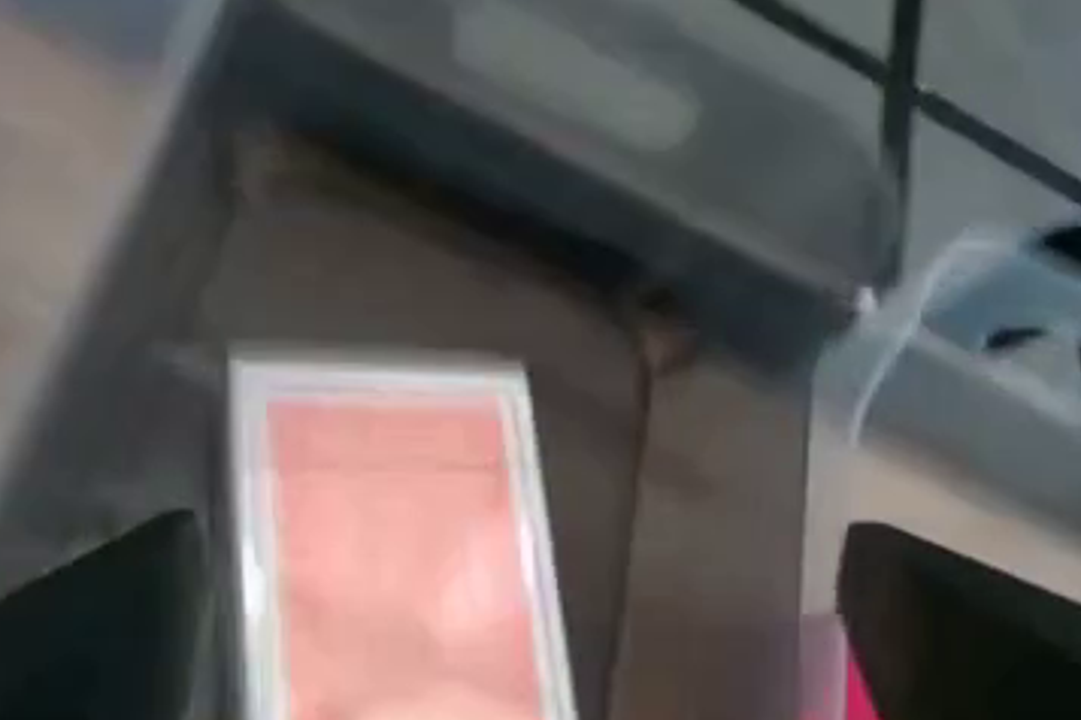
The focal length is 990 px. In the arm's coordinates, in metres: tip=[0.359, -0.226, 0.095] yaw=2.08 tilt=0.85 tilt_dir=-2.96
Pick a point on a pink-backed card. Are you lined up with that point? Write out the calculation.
Pink-backed card: at (389, 594)
Spot straight below the gripper: (333, 670)
Offset right in the picture ≈ 0.011 m
Offset up in the picture ≈ 0.016 m
Picture right, in the arm's axes = (cos(yaw), sin(yaw)) = (cos(2.08), sin(2.08)) = (-0.487, 0.873)
Picture up, in the arm's axes = (-sin(yaw), cos(yaw)) = (-0.873, -0.487)
Move = offset right * picture right + offset up * picture up = 0.011 * (-0.487, 0.873) + 0.016 * (-0.873, -0.487) = (-0.019, 0.002) m
Goal = tip + move = (0.359, -0.226) + (-0.019, 0.002) = (0.340, -0.224) m
Distance to move = sqrt((-0.019)^2 + 0.002^2) = 0.019 m
Lined up (within 0.02 m)? 0.019 < 0.02, so yes
